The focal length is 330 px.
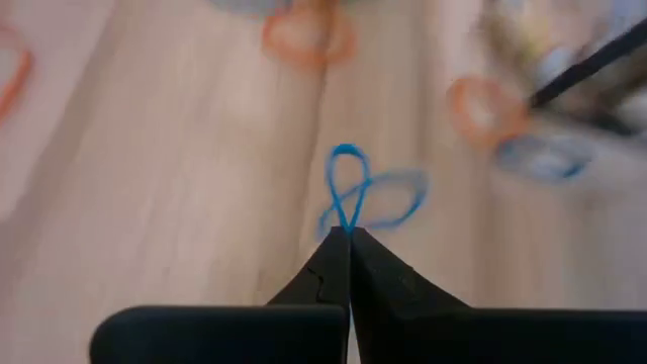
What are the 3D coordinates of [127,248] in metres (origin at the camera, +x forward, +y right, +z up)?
(0.160, -0.095, -0.032)

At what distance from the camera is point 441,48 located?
0.267m

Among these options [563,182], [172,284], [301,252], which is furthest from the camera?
[563,182]

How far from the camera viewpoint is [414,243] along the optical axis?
0.660 feet

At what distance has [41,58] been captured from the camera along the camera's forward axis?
18.0cm

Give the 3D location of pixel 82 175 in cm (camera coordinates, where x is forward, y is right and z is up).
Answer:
(16.5, -12.2, 0.4)

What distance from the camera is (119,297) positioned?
152 millimetres

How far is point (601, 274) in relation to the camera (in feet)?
0.760

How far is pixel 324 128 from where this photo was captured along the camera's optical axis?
0.694 ft

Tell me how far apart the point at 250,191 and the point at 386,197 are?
8.4cm

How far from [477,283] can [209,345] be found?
207 mm

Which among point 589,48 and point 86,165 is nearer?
point 86,165

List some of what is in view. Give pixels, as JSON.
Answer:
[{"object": "blue rubber band", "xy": [344, 187]}]

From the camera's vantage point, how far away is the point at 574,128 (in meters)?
0.277

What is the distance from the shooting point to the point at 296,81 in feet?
0.716

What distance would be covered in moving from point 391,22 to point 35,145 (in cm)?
24.9

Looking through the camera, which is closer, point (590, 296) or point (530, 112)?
point (590, 296)

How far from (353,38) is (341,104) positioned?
0.061m
